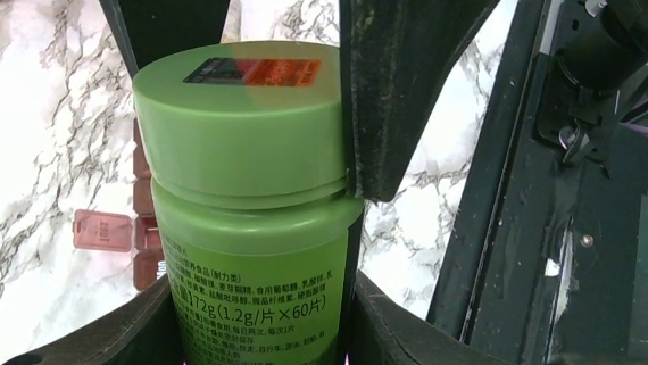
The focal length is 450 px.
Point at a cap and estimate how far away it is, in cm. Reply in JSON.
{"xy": [240, 118], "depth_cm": 7.2}
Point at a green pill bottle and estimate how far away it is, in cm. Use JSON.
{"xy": [259, 223], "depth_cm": 8.4}
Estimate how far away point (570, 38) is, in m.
0.456
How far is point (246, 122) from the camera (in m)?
0.072
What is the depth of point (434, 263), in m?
0.360
